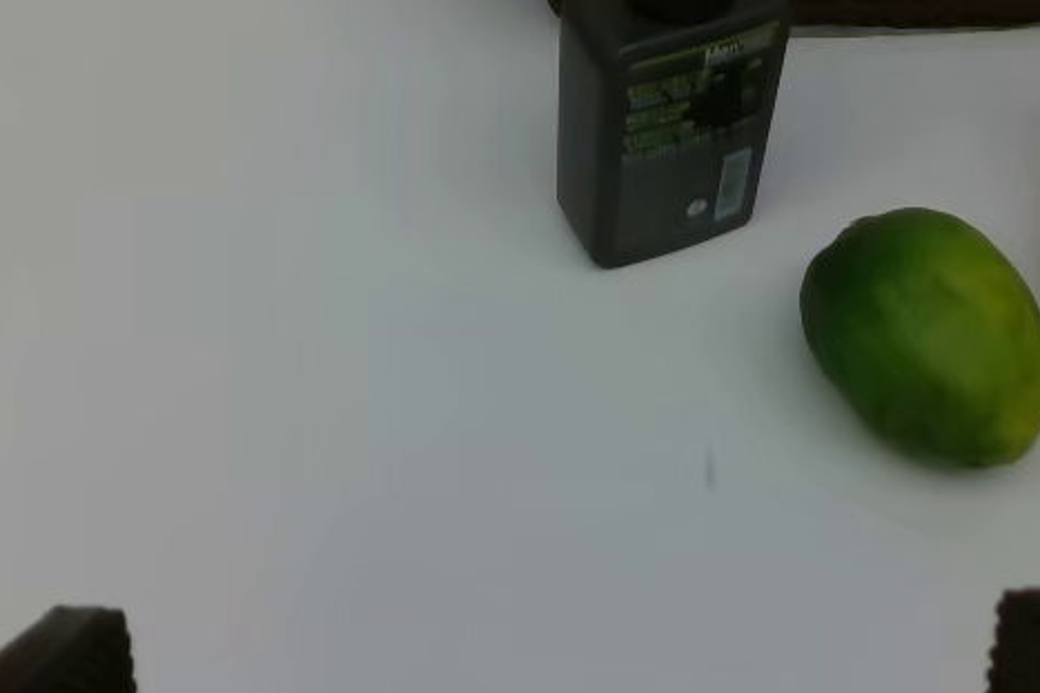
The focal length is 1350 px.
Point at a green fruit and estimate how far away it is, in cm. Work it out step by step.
Pixel: (929, 337)
Edge pixels: (845, 228), (1026, 454)
Apparent size = √((1026 - 845)² + (454 - 228)²) = 290 px
True size ≈ 7.2 cm
Distance = focal length · true size / apparent size = 1350 · 7.2 / 290 = 33.5 cm
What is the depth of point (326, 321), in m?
0.392
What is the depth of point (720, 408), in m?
0.370
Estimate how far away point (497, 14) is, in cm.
48.1
